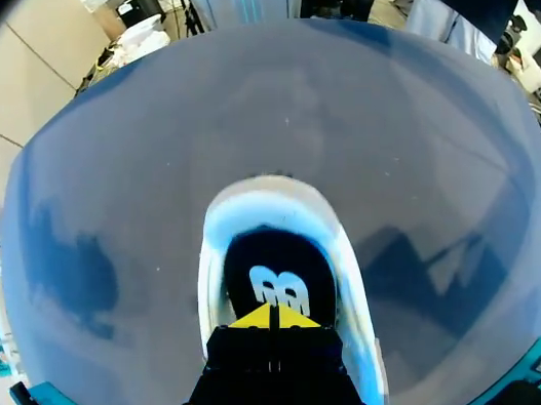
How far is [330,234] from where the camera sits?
8.8 cm

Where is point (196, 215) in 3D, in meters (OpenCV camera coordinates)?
(-0.070, 0.012, 0.196)

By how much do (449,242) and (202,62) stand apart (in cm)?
37.8

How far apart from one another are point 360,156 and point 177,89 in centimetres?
23.9

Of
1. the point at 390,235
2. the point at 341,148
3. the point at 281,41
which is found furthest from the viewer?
the point at 281,41

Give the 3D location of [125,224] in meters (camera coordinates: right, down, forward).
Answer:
(-0.161, 0.020, 0.202)

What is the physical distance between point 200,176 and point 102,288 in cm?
18.4

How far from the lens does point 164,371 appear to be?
0.160 metres

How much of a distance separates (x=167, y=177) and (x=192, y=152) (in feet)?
0.122

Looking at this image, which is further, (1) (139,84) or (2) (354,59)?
(1) (139,84)

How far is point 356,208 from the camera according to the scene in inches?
7.27

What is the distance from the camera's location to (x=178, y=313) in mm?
175

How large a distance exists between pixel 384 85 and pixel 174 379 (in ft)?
1.385

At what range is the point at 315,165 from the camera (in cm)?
19.7

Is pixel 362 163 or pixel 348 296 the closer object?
pixel 348 296

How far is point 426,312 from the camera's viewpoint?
0.503 feet

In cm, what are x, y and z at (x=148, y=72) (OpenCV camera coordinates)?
(-19.5, -21.4, 26.1)

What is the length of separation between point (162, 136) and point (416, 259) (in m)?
0.299

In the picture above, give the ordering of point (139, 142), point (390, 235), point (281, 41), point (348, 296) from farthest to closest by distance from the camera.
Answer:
point (281, 41), point (139, 142), point (390, 235), point (348, 296)

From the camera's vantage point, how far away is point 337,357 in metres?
0.063

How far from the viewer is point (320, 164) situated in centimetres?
19.7

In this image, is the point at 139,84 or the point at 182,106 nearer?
the point at 182,106

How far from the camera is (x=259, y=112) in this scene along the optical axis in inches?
8.56
